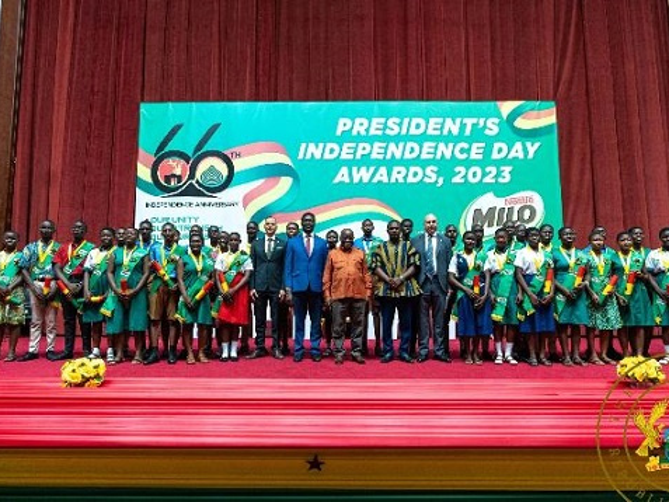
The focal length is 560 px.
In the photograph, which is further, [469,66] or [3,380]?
[469,66]

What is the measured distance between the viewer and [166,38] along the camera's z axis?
8437 mm

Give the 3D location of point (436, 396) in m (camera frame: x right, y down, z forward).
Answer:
(0.64, 0.90, 3.51)

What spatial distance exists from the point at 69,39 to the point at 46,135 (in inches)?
56.4

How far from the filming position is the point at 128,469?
10.1 ft

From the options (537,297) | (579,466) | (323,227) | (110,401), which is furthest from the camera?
(323,227)

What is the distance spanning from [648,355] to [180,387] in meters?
4.17

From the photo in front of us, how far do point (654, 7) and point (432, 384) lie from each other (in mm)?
7548

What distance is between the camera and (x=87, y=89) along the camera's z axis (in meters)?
8.30

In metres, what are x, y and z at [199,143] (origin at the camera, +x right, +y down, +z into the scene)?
(-1.88, -1.50, 7.95)

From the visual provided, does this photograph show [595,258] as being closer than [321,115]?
Yes

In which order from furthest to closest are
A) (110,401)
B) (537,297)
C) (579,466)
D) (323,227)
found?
(323,227)
(537,297)
(110,401)
(579,466)

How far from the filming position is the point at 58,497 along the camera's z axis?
3.02 metres

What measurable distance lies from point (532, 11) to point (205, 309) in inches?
261

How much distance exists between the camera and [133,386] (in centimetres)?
373

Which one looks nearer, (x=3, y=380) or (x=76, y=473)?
(x=76, y=473)

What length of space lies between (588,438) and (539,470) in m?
0.31

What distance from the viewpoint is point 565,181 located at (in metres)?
7.92

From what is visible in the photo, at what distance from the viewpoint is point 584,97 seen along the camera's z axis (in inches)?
318

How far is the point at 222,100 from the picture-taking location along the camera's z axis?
27.2 feet

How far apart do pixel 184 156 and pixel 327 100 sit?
2201 mm

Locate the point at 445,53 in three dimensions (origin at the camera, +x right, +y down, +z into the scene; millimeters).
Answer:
(1646, -2924, 8338)

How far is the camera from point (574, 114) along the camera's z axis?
26.4ft
